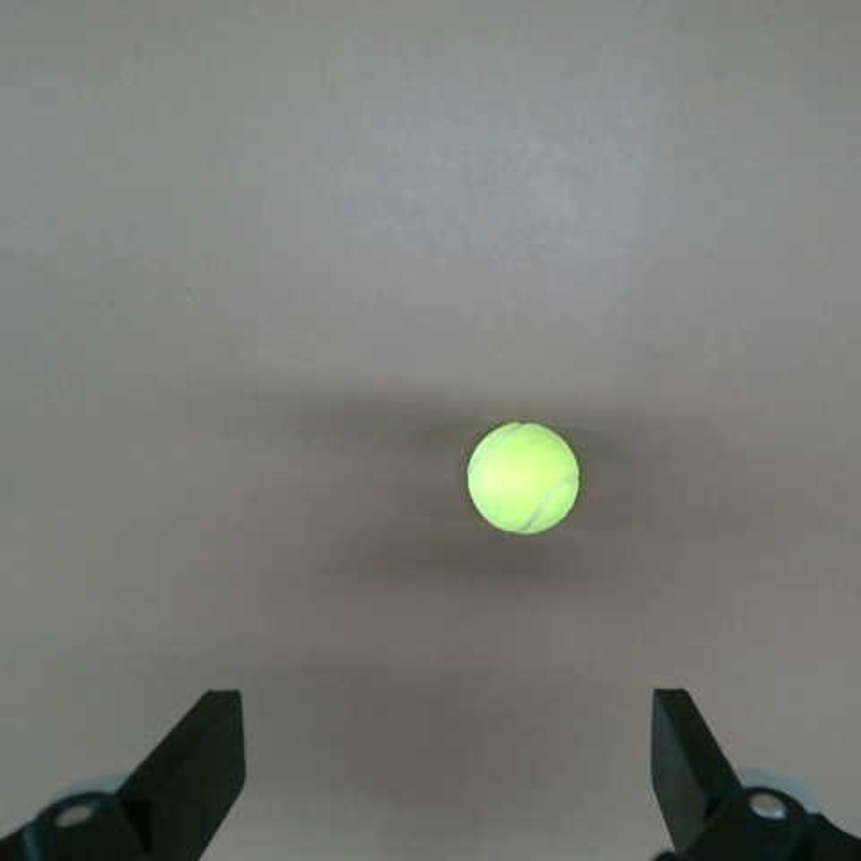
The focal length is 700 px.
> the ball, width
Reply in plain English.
Around 6.6 cm, I'd say.
